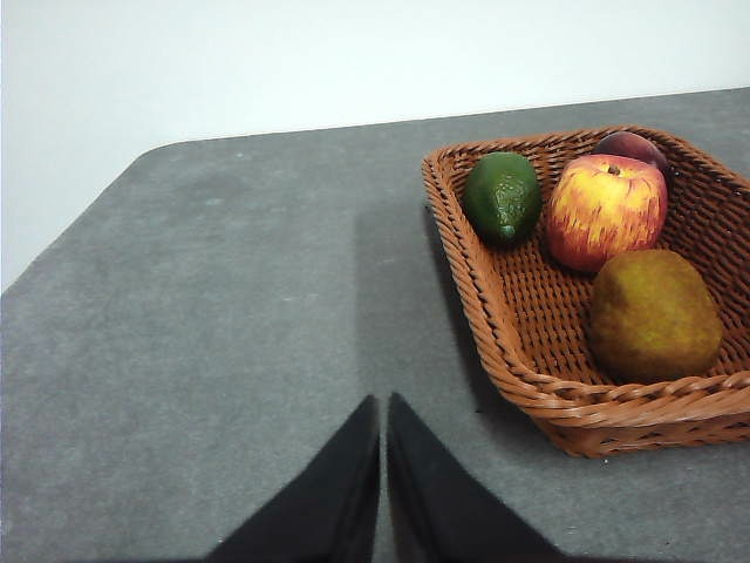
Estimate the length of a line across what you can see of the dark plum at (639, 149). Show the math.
Physical span ~ 4.4 cm
Endpoints: (600, 140), (664, 156)
Apparent span = sqrt((664 - 600)**2 + (156 - 140)**2) = 66 px
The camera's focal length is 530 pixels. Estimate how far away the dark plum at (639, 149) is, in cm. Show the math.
Distance = focal length * physical span / apparent span = 530 * 4.4 / 66 = 35.3 cm
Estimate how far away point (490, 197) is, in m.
0.364
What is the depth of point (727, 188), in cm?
33.6
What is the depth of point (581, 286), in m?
0.340
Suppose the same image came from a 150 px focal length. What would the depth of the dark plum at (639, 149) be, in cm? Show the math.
Distance = focal length * physical span / apparent span = 150 * 4.4 / 66 = 10.0 cm
